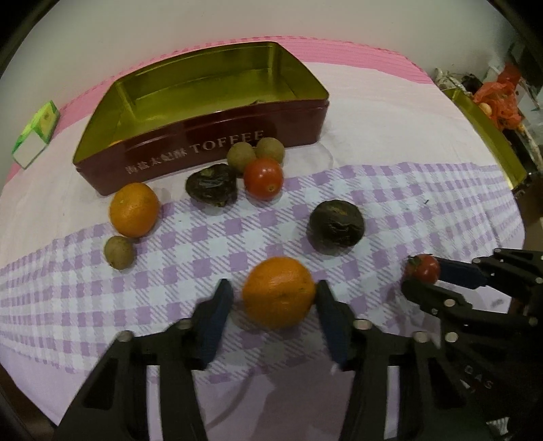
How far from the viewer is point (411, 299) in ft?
0.40

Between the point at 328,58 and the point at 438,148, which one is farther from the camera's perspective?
the point at 328,58

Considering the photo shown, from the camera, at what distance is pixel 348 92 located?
0.23 m

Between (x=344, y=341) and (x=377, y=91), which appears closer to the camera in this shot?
(x=344, y=341)

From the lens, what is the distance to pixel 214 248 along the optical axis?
0.14 metres

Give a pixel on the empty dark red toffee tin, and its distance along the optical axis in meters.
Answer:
(204, 149), 0.156 meters

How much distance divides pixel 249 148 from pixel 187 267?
100 mm

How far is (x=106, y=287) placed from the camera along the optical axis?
0.12 meters

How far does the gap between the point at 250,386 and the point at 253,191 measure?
13.4cm

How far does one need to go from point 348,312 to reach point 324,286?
0.084ft

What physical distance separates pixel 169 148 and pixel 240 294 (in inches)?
4.79

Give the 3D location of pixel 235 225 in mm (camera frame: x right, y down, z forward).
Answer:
(-27, -3, 151)

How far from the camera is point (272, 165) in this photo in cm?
14.1

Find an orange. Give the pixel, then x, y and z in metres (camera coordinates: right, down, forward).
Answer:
[278, 292], at (0.003, 0.032, 0.103)

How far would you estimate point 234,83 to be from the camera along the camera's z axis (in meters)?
0.23

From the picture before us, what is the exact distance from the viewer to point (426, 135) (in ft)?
0.71

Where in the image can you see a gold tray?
(485, 136)

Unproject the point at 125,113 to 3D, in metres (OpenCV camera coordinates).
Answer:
(-0.204, -0.162, 0.205)

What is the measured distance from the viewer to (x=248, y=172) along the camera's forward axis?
0.14 metres

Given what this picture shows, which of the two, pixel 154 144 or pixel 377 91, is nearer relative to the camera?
pixel 154 144
